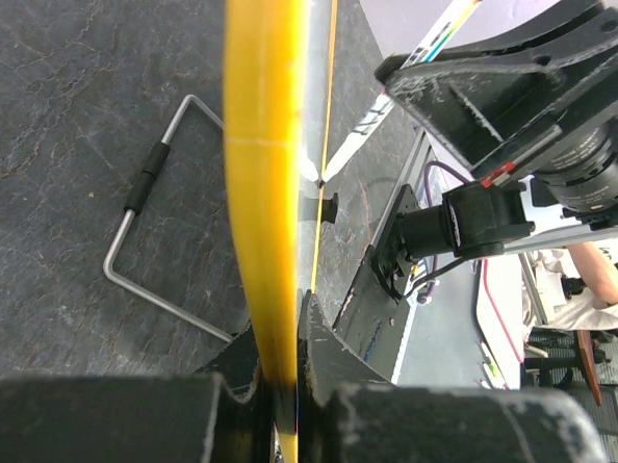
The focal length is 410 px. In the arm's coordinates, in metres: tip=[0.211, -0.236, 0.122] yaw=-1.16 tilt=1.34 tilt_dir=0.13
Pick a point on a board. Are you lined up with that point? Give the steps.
Board: pixel (261, 209)
Going straight down, the gripper lands at: (121, 336)
Gap right in the image ≈ -0.070 m (measured in the arm's xy plane; from this camera angle, the point appears right of the landing spot)
Gap up in the image ≈ -0.005 m (measured in the arm's xy plane; from this camera angle, the point appears above the landing spot)
Image right, in the arm's axes = (cos(yaw), sin(yaw)) = (cos(-1.16), sin(-1.16)) = (0.399, -0.917)
Image up, in the arm's axes = (-sin(yaw), cos(yaw)) = (0.917, 0.399)
Move = gap right × image right + gap up × image up = -0.070 × (0.399, -0.917) + (-0.005) × (0.917, 0.399) = (-0.033, 0.062) m
New position = tip + move = (0.211, -0.236) + (-0.033, 0.062) = (0.178, -0.174) m
Distance to move = √((-0.033)² + 0.062²) = 0.070 m
Lined up (within 0.02 m)? 0.070 ≥ 0.02, so no
